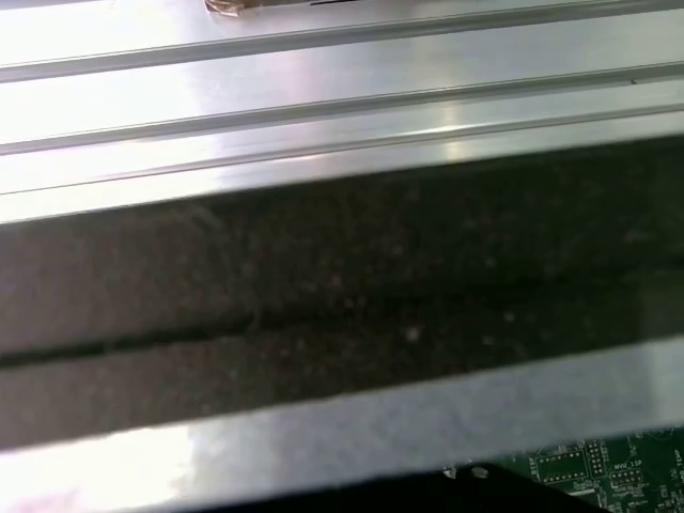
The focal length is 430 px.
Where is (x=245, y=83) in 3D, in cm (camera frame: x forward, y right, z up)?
(20.8, -4.7, 8.8)

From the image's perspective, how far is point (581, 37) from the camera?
0.21m

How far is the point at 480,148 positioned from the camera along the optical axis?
210 mm

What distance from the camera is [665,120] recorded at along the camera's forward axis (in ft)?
0.70

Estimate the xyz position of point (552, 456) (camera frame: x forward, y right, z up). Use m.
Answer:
(0.170, 0.086, -0.079)

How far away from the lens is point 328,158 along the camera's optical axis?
0.679ft

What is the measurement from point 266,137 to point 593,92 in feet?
0.55

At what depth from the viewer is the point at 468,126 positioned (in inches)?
8.25

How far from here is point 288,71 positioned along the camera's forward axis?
0.21 meters

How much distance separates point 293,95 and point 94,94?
0.10m

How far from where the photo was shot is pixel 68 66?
8.21 inches

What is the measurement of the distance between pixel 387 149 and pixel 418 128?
0.02 meters

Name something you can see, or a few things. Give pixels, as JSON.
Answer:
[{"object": "dark case wall", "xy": [322, 290]}]

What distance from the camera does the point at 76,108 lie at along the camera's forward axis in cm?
20.6

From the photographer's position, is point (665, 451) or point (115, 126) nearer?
point (665, 451)

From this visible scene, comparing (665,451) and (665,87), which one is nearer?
(665,451)

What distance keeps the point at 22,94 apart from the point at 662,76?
0.32m
